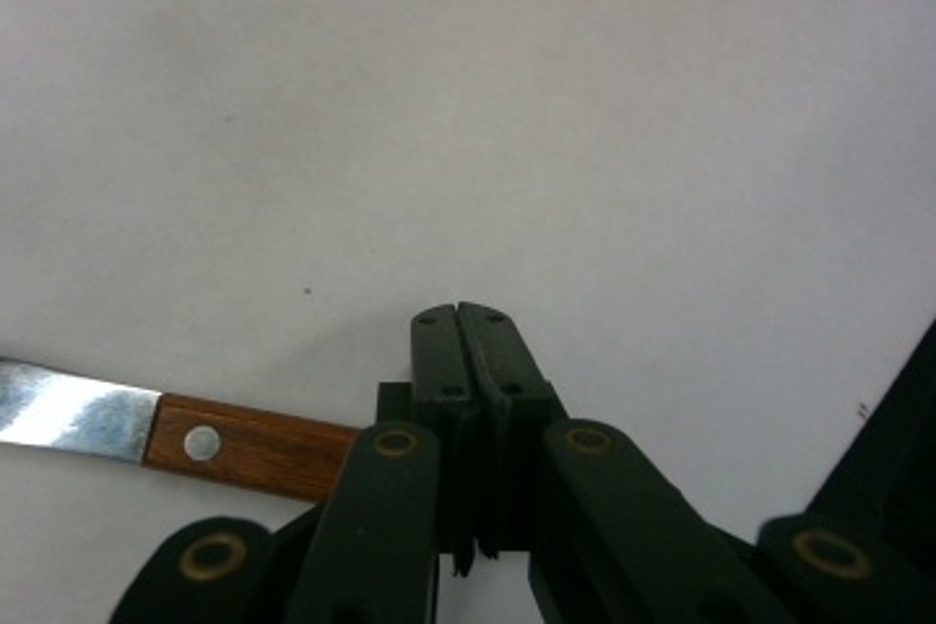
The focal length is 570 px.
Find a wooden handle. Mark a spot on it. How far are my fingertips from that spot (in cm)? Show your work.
Where the fingertips would meet: pixel (458, 350), depth ~ 11.4 cm
Wooden handle: pixel (279, 456), depth ~ 9.5 cm
Forward = object depth - fingertip depth = 9.5 - 11.4 = -1.9 cm
Right of the fingertips ~ -3.2 cm
Down from the fingertips ~ 1.7 cm
Distance = sqrt(forward**2 + right**2 + down**2) = sqrt((-1.9)**2 + (-3.2)**2 + 1.7**2) = 4.1 cm
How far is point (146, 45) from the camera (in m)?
0.119
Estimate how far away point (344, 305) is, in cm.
11.4
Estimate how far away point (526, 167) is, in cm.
12.4
